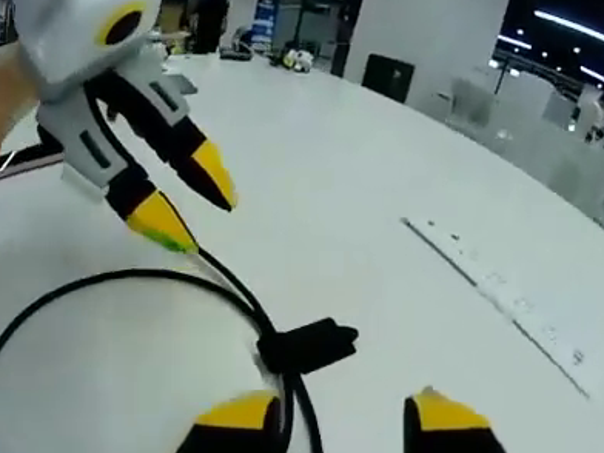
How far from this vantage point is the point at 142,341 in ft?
0.606

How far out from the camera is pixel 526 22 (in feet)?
11.103

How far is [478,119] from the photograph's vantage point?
214.1 centimetres

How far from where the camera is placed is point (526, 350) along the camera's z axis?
0.717 ft

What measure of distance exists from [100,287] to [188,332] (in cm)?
8.4

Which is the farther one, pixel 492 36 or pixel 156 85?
pixel 492 36

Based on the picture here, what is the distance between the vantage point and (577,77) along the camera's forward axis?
3458 mm

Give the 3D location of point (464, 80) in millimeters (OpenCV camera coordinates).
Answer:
(1253, -1178, 2150)

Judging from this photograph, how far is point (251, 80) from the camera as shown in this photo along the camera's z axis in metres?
0.945

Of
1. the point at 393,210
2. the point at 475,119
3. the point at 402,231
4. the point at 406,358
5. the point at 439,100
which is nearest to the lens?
the point at 406,358

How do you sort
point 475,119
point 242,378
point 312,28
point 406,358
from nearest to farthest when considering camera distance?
point 242,378
point 406,358
point 475,119
point 312,28

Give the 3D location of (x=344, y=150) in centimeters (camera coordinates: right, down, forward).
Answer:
(6.9, -12.7, 52.6)

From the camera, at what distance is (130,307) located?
204 mm

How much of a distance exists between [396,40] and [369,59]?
1.174 feet

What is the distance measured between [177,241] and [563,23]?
17.894 ft

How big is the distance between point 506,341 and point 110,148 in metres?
0.326

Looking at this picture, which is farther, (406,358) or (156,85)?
(406,358)

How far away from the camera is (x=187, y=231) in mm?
185

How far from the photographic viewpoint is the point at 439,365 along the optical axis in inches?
7.98

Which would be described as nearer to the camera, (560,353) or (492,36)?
(560,353)

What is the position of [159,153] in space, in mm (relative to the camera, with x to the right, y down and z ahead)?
(-97, -50, 201)

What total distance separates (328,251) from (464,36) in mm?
3031

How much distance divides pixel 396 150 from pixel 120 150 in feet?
1.713
